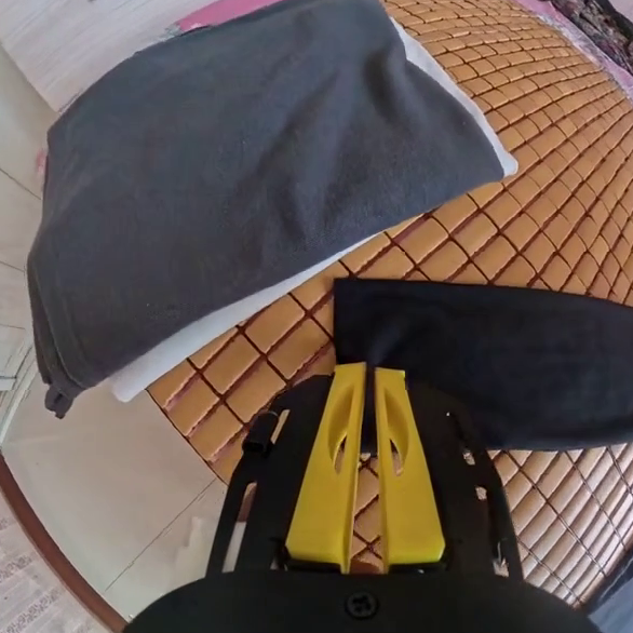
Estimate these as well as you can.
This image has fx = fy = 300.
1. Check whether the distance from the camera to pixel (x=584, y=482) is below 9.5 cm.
no
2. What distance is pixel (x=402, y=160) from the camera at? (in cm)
roughly 16.3 cm
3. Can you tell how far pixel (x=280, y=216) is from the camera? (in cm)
roughly 16.4 cm
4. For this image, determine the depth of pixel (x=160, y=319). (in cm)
roughly 16.4 cm
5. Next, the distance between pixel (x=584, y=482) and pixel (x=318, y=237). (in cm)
roughly 29.3 cm
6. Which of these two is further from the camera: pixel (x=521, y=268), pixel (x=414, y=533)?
pixel (x=521, y=268)
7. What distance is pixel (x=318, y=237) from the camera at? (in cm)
roughly 16.5 cm
